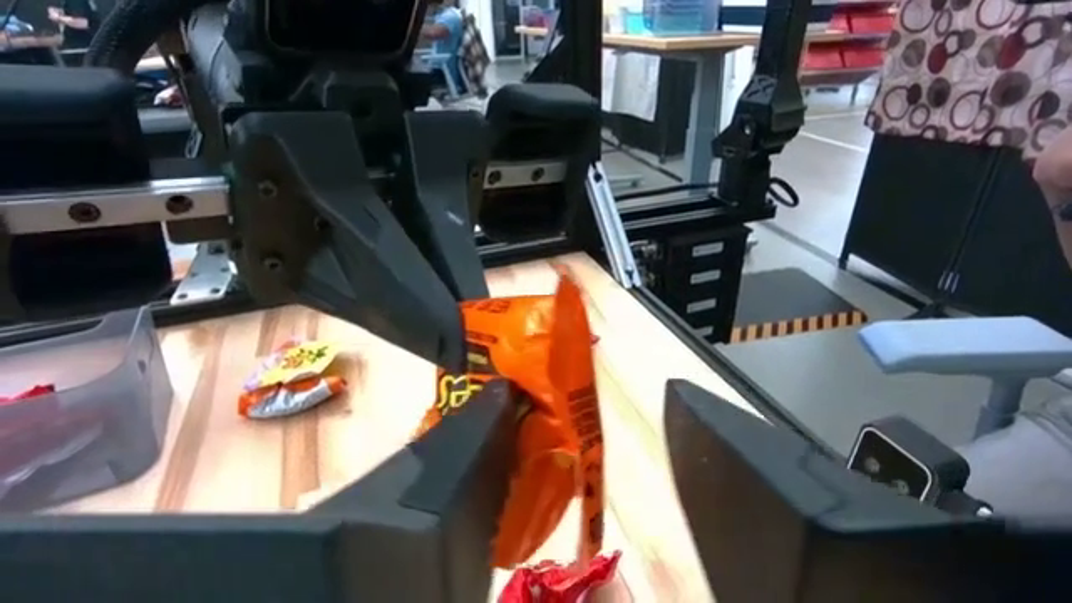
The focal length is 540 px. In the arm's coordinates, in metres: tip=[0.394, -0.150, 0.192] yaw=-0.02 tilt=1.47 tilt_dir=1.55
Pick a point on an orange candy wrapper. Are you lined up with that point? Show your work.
Orange candy wrapper: pixel (526, 332)
Going straight down, the gripper lands at: (590, 401)
Offset right in the picture ≈ -0.013 m
Offset up in the picture ≈ 0.009 m
Picture right, in the arm's axes = (cos(yaw), sin(yaw)) = (cos(-0.02), sin(-0.02)) = (1.000, -0.020)
Picture up, in the arm's axes = (-sin(yaw), cos(yaw)) = (0.020, 1.000)
Move = offset right × picture right + offset up × picture up = -0.013 × (1.000, -0.020) + 0.009 × (0.020, 1.000) = (-0.013, 0.009) m
Goal = tip + move = (0.394, -0.150) + (-0.013, 0.009) = (0.381, -0.141) m
Length of the move = √((-0.013)² + 0.009²) = 0.016 m
Lined up (within 0.02 m)? 0.016 < 0.02, so yes
